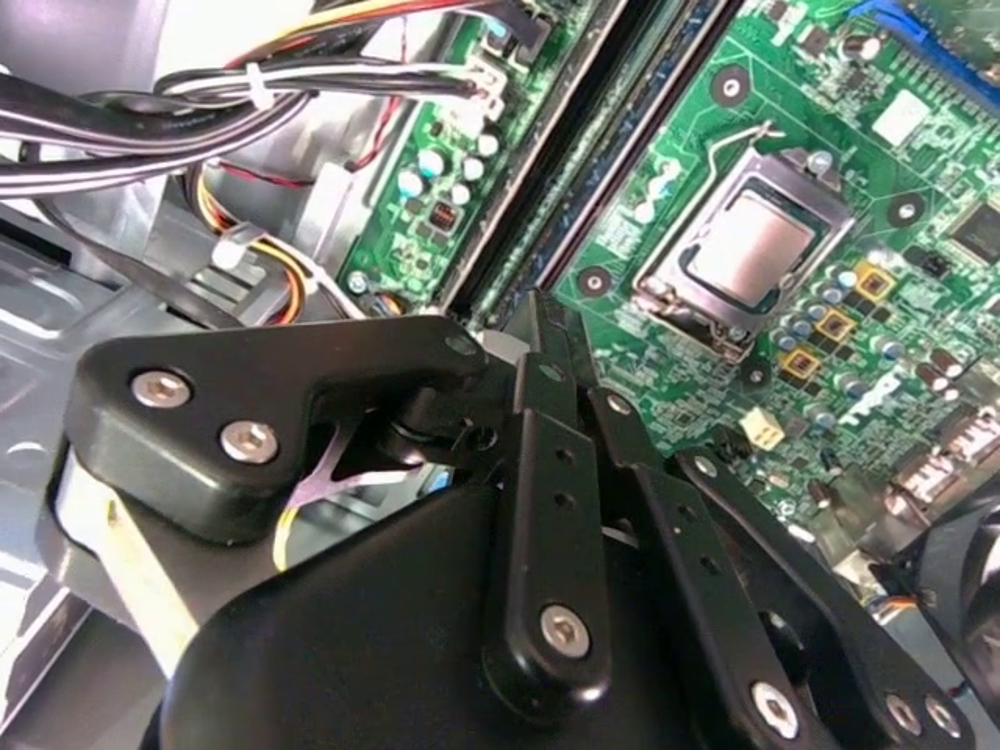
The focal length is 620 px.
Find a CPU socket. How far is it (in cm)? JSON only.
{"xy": [730, 266], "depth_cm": 21.2}
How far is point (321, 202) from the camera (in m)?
0.216
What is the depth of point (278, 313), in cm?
20.4
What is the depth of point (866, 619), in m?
0.097
